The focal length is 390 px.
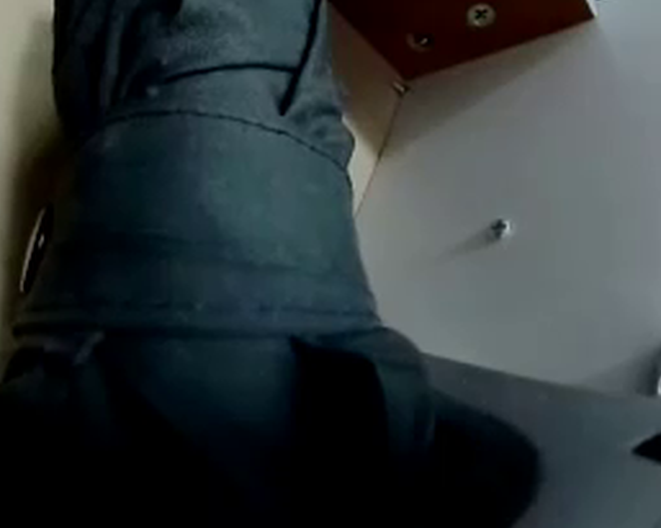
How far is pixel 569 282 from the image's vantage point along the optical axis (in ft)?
0.369

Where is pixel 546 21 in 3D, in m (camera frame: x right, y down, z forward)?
(0.094, -0.089, 0.136)

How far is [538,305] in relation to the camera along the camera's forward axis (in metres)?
0.116

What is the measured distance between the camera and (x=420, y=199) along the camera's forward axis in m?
0.163

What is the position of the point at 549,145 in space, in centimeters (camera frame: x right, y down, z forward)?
(7.9, -3.7, 13.3)

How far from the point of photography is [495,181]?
0.143 meters

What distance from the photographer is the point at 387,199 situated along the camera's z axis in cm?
17.5

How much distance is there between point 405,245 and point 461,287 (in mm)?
31

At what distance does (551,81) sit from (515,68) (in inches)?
0.83

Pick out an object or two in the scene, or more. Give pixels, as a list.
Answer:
- folded dark grey umbrella [194, 88]

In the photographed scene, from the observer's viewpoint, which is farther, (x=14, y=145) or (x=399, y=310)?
(x=399, y=310)

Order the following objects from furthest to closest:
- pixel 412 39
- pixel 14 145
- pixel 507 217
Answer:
pixel 412 39 → pixel 507 217 → pixel 14 145

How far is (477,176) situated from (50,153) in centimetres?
15.2

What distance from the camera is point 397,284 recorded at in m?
0.153

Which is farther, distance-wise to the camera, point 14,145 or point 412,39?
point 412,39

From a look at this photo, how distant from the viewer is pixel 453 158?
6.30 inches

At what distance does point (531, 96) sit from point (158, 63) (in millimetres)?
141

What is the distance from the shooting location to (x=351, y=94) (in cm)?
17.9
